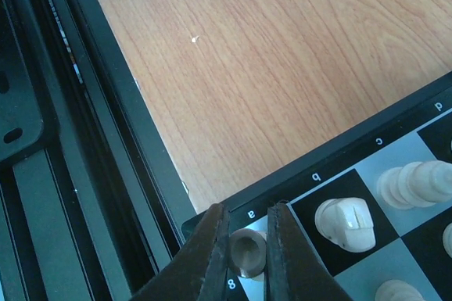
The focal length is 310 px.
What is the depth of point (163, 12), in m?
0.185
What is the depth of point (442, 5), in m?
0.168
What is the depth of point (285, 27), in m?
0.173
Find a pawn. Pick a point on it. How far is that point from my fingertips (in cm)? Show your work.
Where the fingertips would meet: at (250, 223), depth ≈ 9.5 cm
Pawn: at (428, 184), depth ≈ 9.0 cm
Forward = object depth − fingertip depth = 9.0 − 9.5 = -0.5 cm
Right of the fingertips ≈ 5.3 cm
Down from the fingertips ≈ -1.3 cm
Distance = √(forward² + right² + down²) = √((-0.5)² + 5.3² + (-1.3)²) = 5.5 cm
